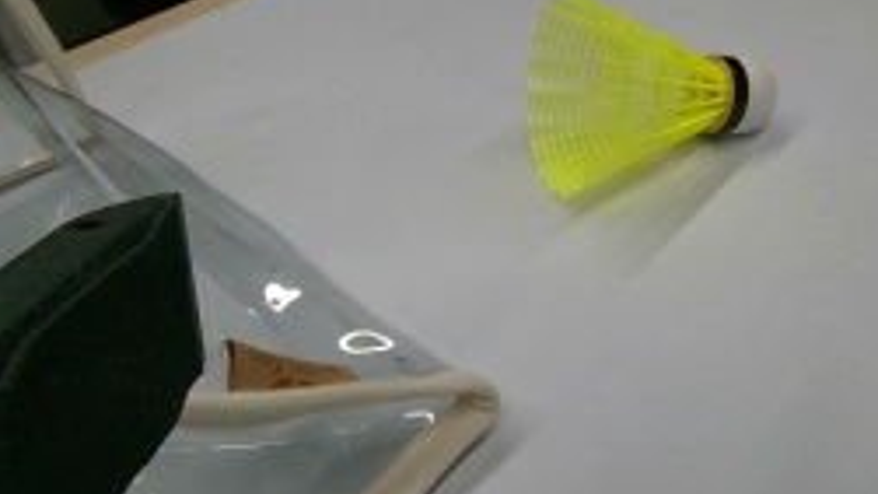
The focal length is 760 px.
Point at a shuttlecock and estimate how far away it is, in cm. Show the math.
Position in the image: (645, 92)
Endpoints: (605, 191), (668, 35)
Span in pixels = sqrt((668 - 605)^2 + (191 - 35)^2) = 168 px
Actual span: about 5.5 cm
Depth = focal length * actual span / span in pixels = 760 * 5.5 / 168 = 24.9 cm
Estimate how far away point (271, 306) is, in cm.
22.3
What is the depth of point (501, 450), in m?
0.174
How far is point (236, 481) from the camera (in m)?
0.175
